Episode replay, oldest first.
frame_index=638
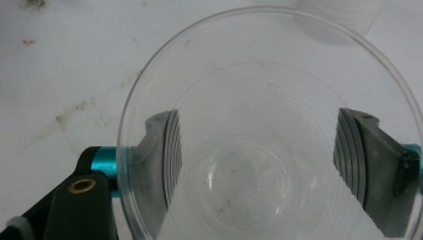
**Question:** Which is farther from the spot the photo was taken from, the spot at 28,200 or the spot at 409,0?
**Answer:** the spot at 409,0

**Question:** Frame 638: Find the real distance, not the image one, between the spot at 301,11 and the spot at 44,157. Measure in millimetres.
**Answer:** about 233mm

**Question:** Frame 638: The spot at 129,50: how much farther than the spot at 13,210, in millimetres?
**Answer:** about 58mm

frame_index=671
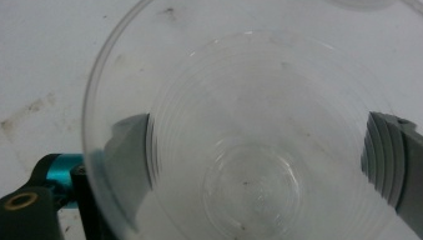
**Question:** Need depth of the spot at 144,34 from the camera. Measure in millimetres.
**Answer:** about 178mm

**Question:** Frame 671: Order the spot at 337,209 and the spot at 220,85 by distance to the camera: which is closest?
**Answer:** the spot at 337,209

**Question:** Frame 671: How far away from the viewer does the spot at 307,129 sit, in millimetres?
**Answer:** about 141mm

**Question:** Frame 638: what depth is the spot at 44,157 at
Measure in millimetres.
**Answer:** about 195mm

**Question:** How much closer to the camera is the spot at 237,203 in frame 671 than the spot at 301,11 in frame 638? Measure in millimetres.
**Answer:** 106mm

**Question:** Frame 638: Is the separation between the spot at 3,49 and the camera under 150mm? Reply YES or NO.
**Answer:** NO

